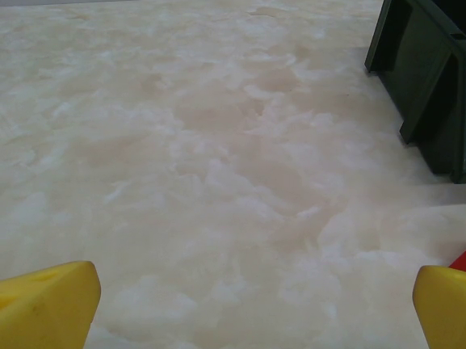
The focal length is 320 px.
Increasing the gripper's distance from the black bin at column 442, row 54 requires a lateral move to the left.
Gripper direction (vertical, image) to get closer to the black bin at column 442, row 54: up.
